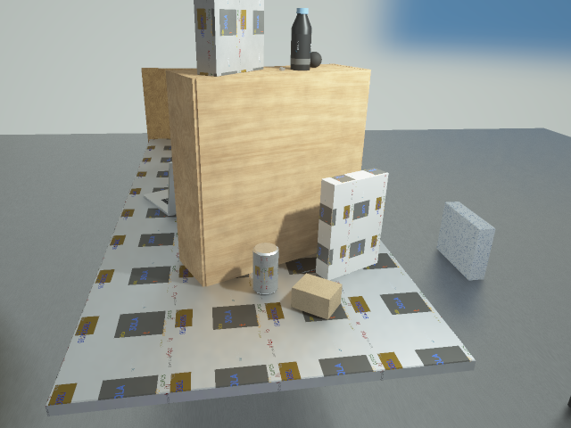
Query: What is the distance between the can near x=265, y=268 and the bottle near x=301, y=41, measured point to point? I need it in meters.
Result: 0.59 metres
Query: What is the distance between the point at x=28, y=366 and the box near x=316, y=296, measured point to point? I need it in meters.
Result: 1.44 metres
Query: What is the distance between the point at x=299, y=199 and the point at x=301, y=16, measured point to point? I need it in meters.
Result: 0.48 metres
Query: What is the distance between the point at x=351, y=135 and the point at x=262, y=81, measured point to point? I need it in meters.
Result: 0.34 metres
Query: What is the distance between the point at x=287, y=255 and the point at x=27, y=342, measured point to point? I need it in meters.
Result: 1.40 metres
